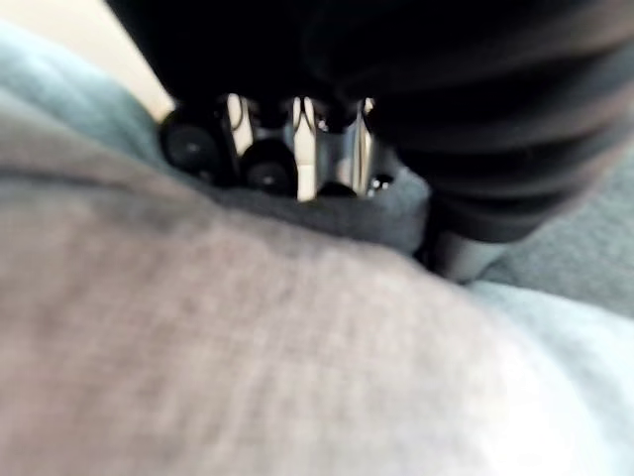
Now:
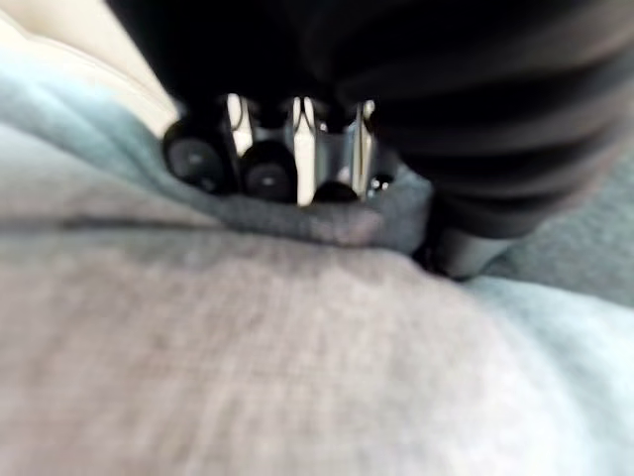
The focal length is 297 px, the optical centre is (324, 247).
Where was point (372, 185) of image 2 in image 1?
on the gripper
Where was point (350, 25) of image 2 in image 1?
on the gripper
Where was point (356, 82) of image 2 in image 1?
on the gripper
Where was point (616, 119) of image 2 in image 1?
on the gripper
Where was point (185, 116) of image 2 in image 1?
on the gripper
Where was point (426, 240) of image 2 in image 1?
on the gripper
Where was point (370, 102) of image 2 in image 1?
on the gripper
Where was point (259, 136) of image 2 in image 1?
on the gripper
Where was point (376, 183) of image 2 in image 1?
on the gripper
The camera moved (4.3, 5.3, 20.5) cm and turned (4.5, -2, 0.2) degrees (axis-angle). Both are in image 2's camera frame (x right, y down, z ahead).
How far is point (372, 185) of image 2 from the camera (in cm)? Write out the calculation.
In image 1: it moves with the camera, so can't triangulate
Estimated depth ≈ 9.5 cm
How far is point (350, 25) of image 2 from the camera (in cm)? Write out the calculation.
In image 1: it moves with the camera, so can't triangulate
Estimated depth ≈ 4.0 cm
